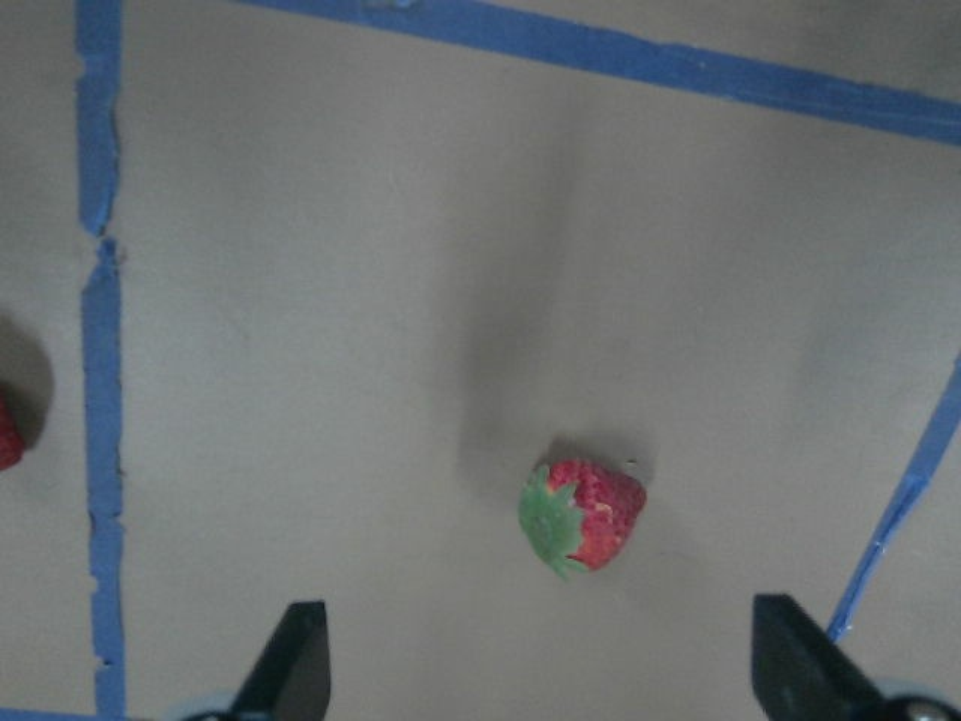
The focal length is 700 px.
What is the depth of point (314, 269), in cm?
17.9
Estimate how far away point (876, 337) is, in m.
0.198
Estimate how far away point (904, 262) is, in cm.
18.9
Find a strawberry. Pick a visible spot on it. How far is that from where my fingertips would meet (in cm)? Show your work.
Where the fingertips would meet: at (535, 614), depth: about 16.0 cm
Strawberry: at (581, 506), depth: about 18.4 cm
Forward = object depth - fingertip depth = 18.4 - 16.0 = 2.4 cm
Right of the fingertips: about 1.4 cm
Down from the fingertips: about -2.0 cm
Distance = sqrt(forward^2 + right^2 + down^2) = sqrt(2.4^2 + 1.4^2 + (-2.0)^2) = 3.4 cm
